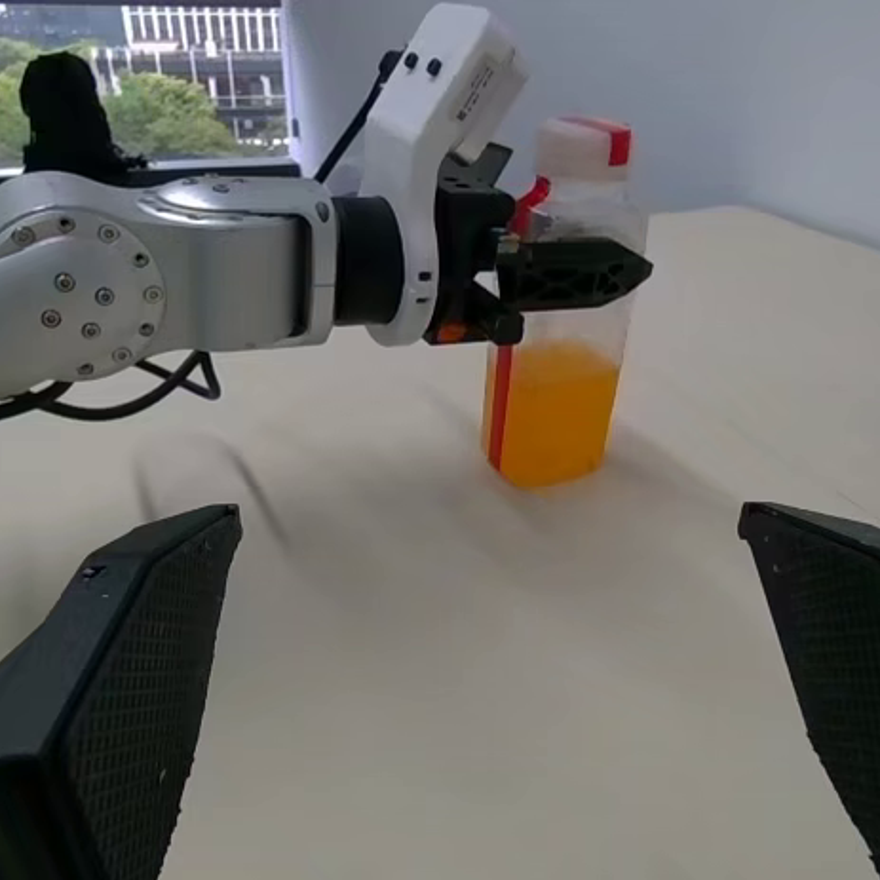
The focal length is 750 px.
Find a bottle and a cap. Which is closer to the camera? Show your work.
Bottle: at (550, 384), depth ~ 34.2 cm
Cap: at (574, 147), depth ~ 28.7 cm
Compare the depths: 28.7 < 34.2
Closer to the camera: cap
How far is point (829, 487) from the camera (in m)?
0.363
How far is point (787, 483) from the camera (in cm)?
36.4
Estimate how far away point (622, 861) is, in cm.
20.0
